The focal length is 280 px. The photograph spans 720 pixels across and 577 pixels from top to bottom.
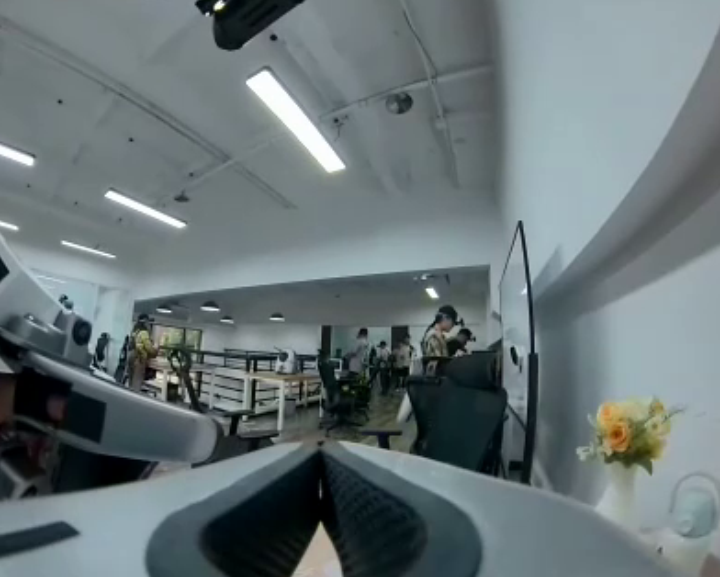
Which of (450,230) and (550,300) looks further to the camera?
(450,230)

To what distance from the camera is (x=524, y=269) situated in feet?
3.688

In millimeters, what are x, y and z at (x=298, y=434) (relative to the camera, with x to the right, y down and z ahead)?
(-767, 1912, 3256)

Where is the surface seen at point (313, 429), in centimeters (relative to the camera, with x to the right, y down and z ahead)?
(-61.0, 194.1, 348.7)

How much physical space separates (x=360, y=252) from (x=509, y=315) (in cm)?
204.9

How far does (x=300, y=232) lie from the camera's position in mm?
3783

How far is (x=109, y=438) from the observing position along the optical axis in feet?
0.266

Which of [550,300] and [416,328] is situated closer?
[550,300]

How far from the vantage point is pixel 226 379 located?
390.7cm

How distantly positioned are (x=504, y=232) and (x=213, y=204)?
4022mm

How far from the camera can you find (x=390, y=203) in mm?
3344

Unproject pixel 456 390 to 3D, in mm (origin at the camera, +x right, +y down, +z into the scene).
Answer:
(520, 531, 1392)

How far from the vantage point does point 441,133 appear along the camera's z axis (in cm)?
241.9

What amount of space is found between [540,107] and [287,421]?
426.4cm

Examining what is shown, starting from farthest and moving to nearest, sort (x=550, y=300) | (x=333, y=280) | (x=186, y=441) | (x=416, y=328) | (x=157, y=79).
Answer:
(x=416, y=328)
(x=333, y=280)
(x=157, y=79)
(x=550, y=300)
(x=186, y=441)

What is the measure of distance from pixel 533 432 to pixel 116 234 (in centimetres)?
723.9

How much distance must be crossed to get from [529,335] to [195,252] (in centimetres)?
516.1

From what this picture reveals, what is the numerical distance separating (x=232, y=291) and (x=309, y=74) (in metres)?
3.265

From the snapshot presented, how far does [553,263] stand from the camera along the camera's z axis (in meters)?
1.159

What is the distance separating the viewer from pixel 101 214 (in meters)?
4.012

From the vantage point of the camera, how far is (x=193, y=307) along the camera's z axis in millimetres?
4657

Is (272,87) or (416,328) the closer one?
(272,87)

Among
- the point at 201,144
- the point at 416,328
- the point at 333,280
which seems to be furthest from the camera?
the point at 416,328
